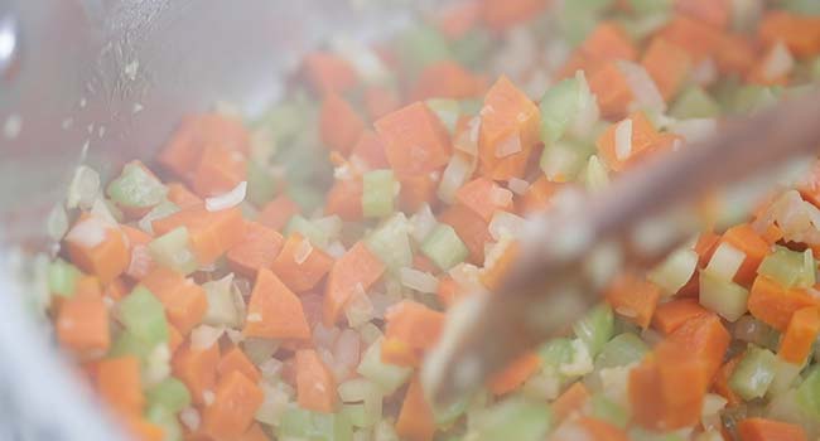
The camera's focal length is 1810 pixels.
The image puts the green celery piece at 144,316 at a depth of 25 cm.
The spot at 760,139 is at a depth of 20 cm.
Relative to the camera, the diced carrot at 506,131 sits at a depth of 27 cm.
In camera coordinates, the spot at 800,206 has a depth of 27 cm.
